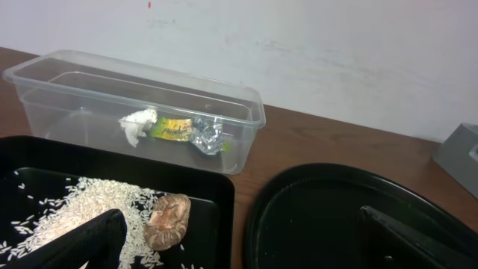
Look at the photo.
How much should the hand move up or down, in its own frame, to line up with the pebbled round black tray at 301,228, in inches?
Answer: Down by 6.7 inches
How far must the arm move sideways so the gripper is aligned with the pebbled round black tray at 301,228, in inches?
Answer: Right by 3.1 inches
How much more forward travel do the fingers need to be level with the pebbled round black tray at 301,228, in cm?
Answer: Around 15.4 centimeters
